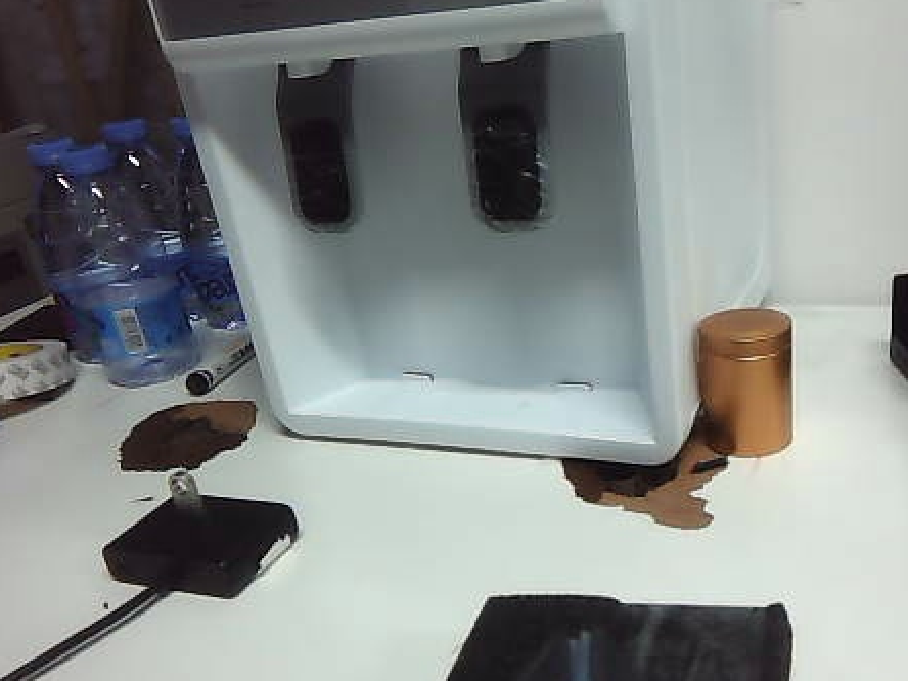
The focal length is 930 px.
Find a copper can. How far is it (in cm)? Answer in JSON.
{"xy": [743, 354], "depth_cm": 45.1}
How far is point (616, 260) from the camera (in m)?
0.467
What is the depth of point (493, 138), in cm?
41.3
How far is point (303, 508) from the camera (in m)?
0.476
